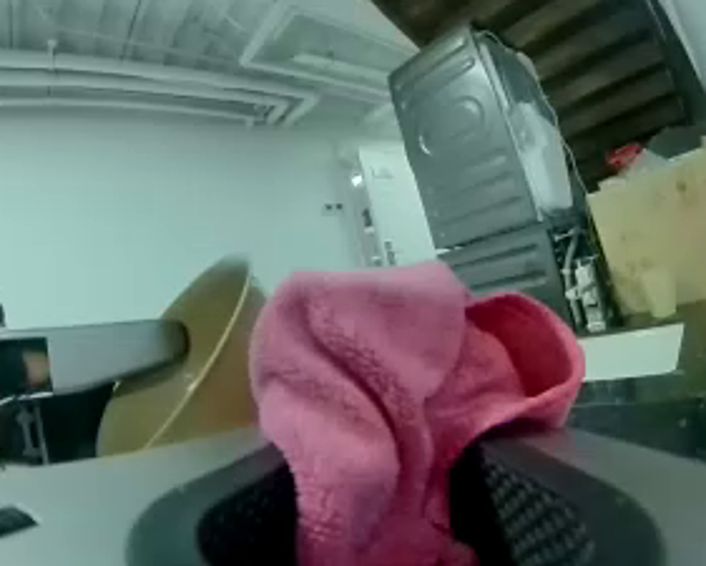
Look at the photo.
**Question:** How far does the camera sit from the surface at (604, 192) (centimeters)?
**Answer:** 78.8 centimeters

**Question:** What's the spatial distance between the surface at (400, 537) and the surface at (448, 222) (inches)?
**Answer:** 57.0 inches

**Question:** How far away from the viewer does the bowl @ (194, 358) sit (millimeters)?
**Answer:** 214 millimeters

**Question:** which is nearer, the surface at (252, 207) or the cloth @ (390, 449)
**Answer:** The cloth @ (390, 449)

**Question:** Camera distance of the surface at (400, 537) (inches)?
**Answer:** 3.6 inches

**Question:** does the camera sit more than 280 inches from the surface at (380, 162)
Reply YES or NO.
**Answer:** NO

